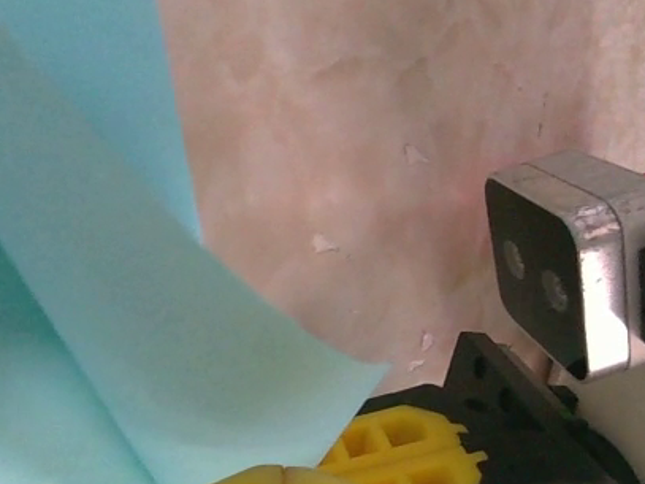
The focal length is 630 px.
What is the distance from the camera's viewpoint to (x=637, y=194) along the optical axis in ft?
0.415

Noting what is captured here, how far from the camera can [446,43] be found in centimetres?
21.3

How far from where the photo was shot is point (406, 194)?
0.207 metres

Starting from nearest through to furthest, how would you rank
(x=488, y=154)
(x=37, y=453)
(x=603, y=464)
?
(x=37, y=453) → (x=603, y=464) → (x=488, y=154)

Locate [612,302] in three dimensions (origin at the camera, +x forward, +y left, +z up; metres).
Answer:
(0.129, -0.058, -0.012)

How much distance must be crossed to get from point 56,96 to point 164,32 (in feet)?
0.089

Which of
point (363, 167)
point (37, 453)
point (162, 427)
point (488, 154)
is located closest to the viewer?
point (37, 453)

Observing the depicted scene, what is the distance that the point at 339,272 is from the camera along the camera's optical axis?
0.183 meters

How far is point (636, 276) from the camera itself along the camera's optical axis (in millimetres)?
127

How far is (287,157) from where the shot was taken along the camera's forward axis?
15.8cm

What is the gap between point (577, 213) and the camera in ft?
0.413

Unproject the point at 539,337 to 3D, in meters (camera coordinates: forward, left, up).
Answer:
(0.156, -0.053, -0.023)

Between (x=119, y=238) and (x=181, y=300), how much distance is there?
2.1 centimetres

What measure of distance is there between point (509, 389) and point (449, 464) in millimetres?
37

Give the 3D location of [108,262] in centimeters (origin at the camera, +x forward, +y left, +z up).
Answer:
(11.9, 4.2, -0.4)

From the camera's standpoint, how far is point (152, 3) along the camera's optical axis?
0.393 ft

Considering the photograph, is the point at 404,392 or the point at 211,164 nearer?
the point at 211,164

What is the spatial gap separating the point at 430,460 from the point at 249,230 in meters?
0.069

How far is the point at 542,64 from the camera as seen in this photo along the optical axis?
285 mm

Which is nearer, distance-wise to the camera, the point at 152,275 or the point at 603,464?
the point at 152,275

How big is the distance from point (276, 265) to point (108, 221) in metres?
0.053

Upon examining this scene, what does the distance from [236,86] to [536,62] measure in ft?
0.601

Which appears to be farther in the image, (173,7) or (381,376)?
(381,376)
